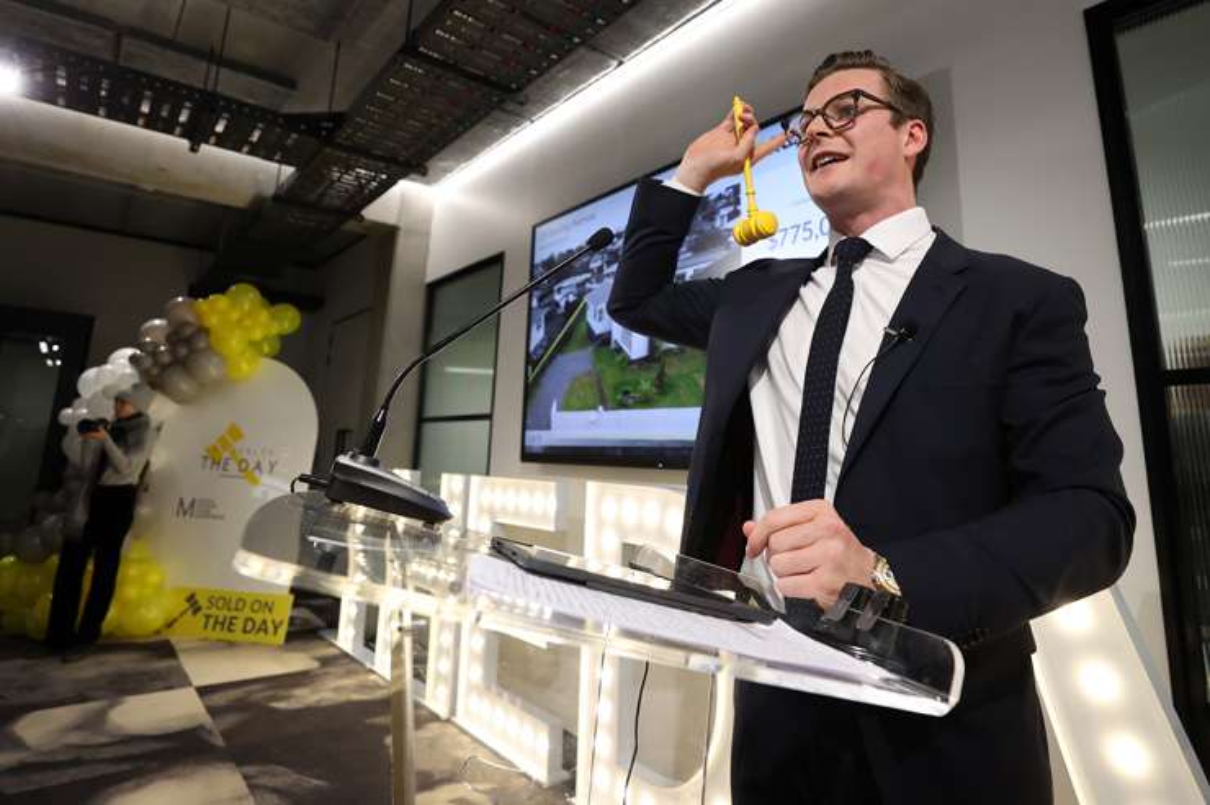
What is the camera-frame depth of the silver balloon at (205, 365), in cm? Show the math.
Edges: (187, 367), (225, 367)
Real size parallel to the image plane ≈ 25.0 cm
Size in pixels = 225 - 187 = 38 px
Focal length ≈ 630 px
Depth = focal length × real size / size in pixels = 630 × 25.0 / 38 = 414.5 cm
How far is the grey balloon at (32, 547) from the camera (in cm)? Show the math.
Edges: (13, 549), (51, 550)
Real size parallel to the image plane ≈ 24.2 cm
Size in pixels = √((51 - 13)² + (550 - 549)²) = 38 px
Depth = focal length × real size / size in pixels = 630 × 24.2 / 38 = 401.2 cm
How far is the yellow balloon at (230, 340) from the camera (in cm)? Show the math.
Edges: (209, 340), (246, 340)
Real size parallel to the image plane ≈ 25.6 cm
Size in pixels = 246 - 209 = 37 px
Depth = focal length × real size / size in pixels = 630 × 25.6 / 37 = 435.9 cm
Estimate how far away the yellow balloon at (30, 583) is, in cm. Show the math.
Edges: (31, 563), (26, 604)
Real size parallel to the image plane ≈ 26.5 cm
Size in pixels = √((31 - 26)² + (604 - 563)²) = 41 px
Depth = focal length × real size / size in pixels = 630 × 26.5 / 41 = 407.2 cm
